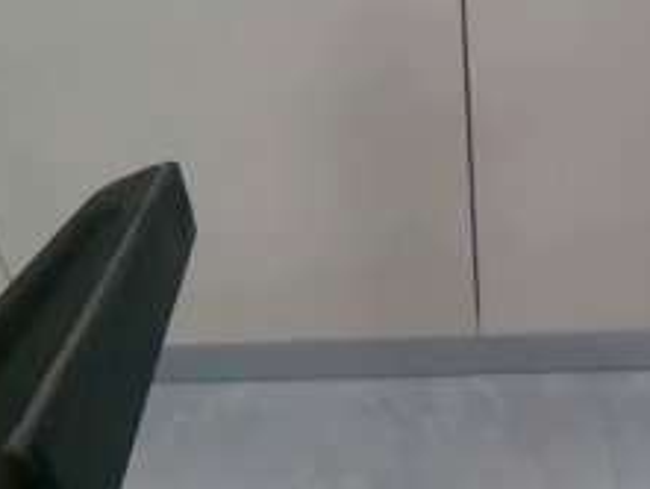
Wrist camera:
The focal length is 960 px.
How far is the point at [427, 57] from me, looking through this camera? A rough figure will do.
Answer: 70 cm.
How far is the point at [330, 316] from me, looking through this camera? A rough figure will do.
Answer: 89 cm.
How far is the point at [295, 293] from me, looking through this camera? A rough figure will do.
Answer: 88 cm.
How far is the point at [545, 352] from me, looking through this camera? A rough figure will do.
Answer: 97 cm.
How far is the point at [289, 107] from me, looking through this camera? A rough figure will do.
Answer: 74 cm.
